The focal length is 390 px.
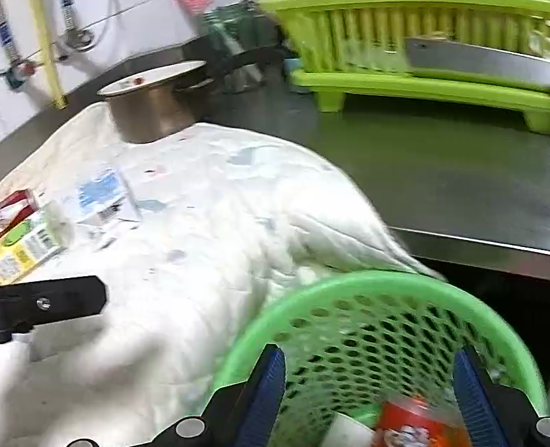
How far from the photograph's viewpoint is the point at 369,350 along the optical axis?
1.386 ft

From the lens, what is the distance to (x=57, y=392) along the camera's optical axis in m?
0.263

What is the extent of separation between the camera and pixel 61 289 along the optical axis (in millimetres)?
158

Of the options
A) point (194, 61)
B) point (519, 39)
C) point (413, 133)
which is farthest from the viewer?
point (194, 61)

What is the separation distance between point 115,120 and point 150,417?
0.517 m

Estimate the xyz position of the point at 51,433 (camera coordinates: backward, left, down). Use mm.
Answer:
(-234, 184, 151)

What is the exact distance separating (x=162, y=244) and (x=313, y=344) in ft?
0.612

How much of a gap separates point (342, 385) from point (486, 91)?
401 millimetres

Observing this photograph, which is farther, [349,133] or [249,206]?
[349,133]

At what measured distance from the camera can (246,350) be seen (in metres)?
0.341

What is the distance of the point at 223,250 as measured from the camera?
0.345 meters

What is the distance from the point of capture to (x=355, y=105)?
55.4 centimetres

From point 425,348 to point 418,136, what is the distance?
0.253 metres

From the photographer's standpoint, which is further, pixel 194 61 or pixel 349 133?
pixel 194 61

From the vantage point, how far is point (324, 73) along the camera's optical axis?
50.9 cm

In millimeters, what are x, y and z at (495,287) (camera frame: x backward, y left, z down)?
(-330, -211, 61)

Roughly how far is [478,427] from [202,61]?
2.235 feet

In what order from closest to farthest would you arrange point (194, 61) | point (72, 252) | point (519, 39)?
1. point (519, 39)
2. point (72, 252)
3. point (194, 61)

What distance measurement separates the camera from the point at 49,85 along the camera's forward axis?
2.072ft

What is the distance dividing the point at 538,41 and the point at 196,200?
42.1 centimetres

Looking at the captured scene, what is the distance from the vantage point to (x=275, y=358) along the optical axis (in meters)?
0.113

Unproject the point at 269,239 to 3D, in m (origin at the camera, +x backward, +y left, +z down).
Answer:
(-0.361, 0.005, 0.015)

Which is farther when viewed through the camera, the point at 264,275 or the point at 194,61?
the point at 194,61
